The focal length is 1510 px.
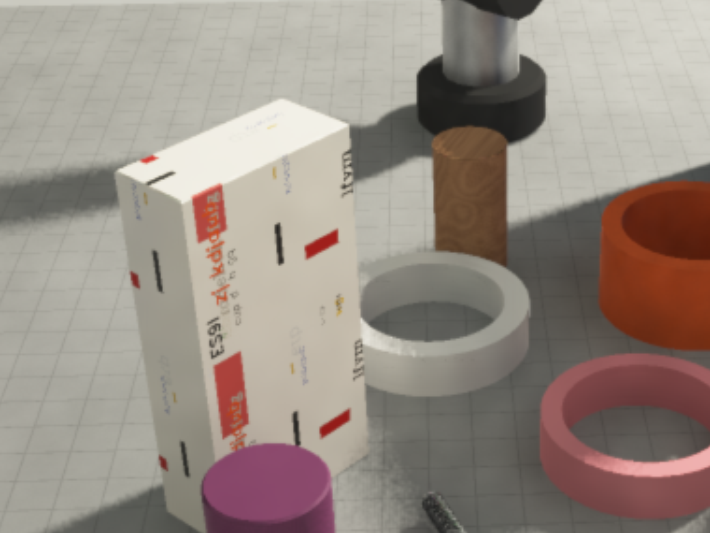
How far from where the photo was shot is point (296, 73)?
3.574 ft

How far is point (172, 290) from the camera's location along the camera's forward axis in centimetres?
59.7

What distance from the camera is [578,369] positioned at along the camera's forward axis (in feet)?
2.339

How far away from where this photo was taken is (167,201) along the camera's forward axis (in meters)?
0.573

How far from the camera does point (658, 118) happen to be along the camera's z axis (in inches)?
39.43

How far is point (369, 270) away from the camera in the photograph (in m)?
0.802

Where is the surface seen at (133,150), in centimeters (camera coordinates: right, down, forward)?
(-14.1, -7.4, 99.4)

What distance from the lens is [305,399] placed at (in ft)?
2.156

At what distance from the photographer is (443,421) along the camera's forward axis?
2.373 ft

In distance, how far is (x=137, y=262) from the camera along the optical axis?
607mm
